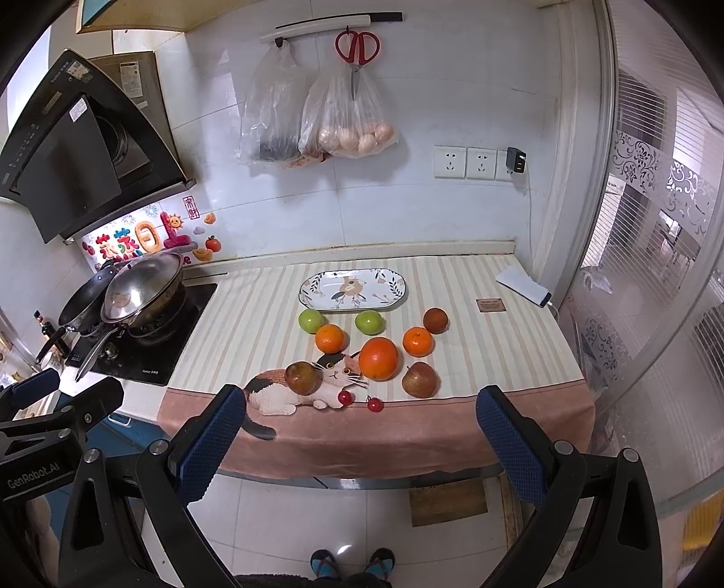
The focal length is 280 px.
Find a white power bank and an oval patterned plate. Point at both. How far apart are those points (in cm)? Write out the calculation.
White power bank: pixel (511, 276), depth: about 72.6 cm
Oval patterned plate: pixel (375, 288), depth: about 74.2 cm
Offset across the image: about 40.1 cm
Depth offset = 74.2 - 72.6 = 1.6 cm
Total distance = sqrt(offset across the image^2 + depth offset^2) = sqrt(40.1^2 + 1.6^2) = 40.1 cm
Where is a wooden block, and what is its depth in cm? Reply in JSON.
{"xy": [433, 505], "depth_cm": 78.7}
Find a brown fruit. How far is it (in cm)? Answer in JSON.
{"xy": [421, 380], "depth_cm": 48.1}
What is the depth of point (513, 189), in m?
0.683
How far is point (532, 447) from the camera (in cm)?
6.9
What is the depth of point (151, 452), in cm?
6.3
